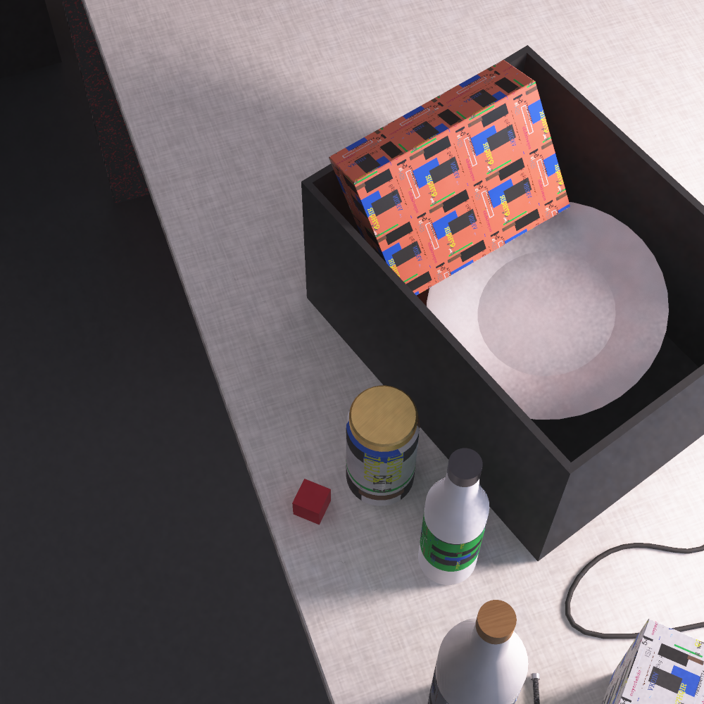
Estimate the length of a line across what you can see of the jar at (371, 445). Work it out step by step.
True size ~ 6.9 cm
Endpoints: (346, 445), (417, 445)
Size in the image = 417 - 346 = 71 px
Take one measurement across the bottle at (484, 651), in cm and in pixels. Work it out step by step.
True size ~ 7.3 cm
Endpoints: (438, 651), (526, 651)
Size in the image = 526 - 438 = 88 px
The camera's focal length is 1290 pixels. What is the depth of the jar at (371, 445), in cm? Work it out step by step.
Depth = focal length * true size / size in the image = 1290 * 6.9 / 71 = 125.4 cm
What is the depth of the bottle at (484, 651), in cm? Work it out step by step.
Depth = focal length * true size / size in the image = 1290 * 7.3 / 88 = 107.0 cm
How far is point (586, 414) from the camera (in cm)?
140.8
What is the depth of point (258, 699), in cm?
208.9
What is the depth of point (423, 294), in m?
1.478
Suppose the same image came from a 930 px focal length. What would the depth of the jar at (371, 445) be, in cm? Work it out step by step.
Depth = focal length * true size / size in the image = 930 * 6.9 / 71 = 90.4 cm
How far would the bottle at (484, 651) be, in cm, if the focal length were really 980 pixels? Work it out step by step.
Depth = focal length * true size / size in the image = 980 * 7.3 / 88 = 81.3 cm
